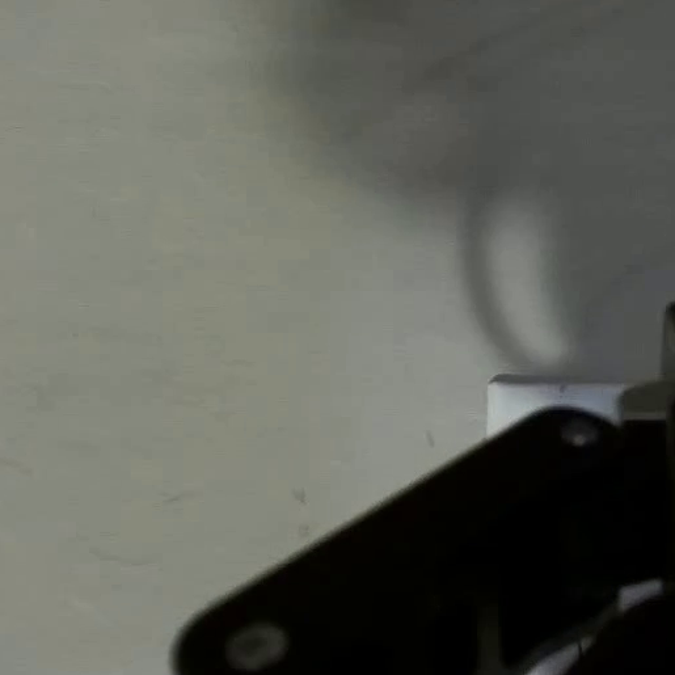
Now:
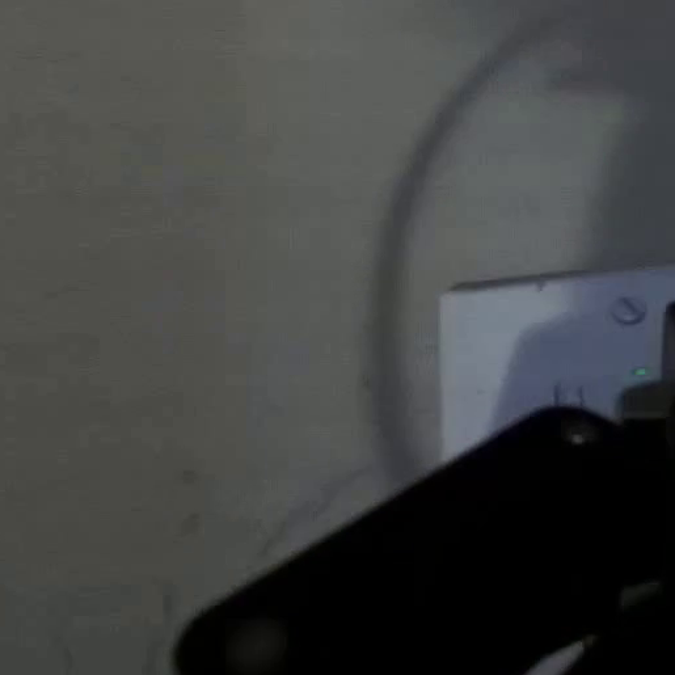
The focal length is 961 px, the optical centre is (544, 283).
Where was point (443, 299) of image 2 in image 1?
[489, 387]
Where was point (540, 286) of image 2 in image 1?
[562, 386]
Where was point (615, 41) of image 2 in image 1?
[627, 188]
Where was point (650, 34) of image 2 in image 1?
[654, 187]
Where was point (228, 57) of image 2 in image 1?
[322, 152]
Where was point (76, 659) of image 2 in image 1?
hidden
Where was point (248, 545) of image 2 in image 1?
hidden
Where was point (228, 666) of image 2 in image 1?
on the gripper
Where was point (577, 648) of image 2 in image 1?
on the gripper
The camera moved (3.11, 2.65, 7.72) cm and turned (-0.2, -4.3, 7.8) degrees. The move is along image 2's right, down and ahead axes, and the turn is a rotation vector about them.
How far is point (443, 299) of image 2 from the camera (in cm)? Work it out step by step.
Same point in image 1: (489, 387)
Lens distortion: small
With the camera's turn undone = (489, 387) rotated by (0.2, 4.3, -7.8) degrees = (575, 385)
Disparity in x = 575 - 443 = 132 px
Pixels from centre = 575 - 544 = 31 px
Depth = (focal length · move right - pixels from centre · move ahead) / disparity = (961 · 3.11 - 31 · 7.72) / 132 = (2988.71 - 239.32) / 132 = 2749.39 / 132 = 20.8 cm
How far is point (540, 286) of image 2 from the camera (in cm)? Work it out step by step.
Same point in image 1: (562, 386)
Lens distortion: small
With the camera's turn undone = (562, 386) rotated by (0.2, 4.3, -7.8) degrees = (648, 375)
Disparity in x = 648 - 540 = 108 px
Pixels from centre = 648 - 544 = 104 px
Depth = (focal length · move right - pixels from centre · move ahead) / disparity = (961 · 3.11 - 104 · 7.72) / 108 = (2988.71 - 802.88) / 108 = 2185.83 / 108 = 20.2 cm
